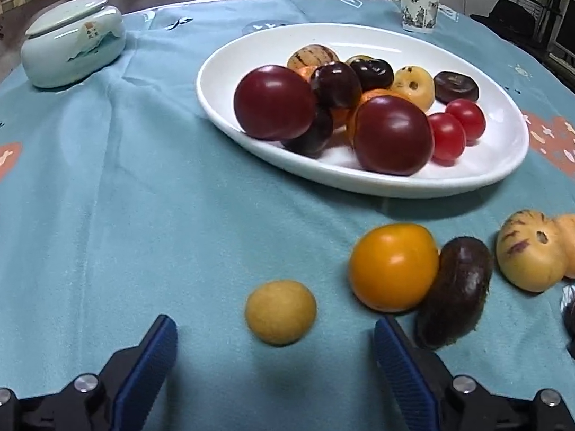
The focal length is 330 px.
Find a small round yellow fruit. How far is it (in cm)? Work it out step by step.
Pixel: (279, 308)
Opposite edges: (247, 323), (314, 301)
Apparent size = √((314 - 247)² + (323 - 301)²) = 71 px
True size ≈ 2.7 cm
Depth = focal length · true size / apparent size = 330 · 2.7 / 71 = 12.5 cm
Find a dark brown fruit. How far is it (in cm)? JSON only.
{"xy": [452, 306], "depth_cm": 10.3}
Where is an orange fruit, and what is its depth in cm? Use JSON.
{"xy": [394, 266], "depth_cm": 11.5}
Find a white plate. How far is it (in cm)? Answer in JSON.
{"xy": [500, 151], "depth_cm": 18.6}
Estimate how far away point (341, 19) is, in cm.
40.0
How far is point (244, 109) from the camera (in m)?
0.144
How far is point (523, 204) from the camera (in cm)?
17.6
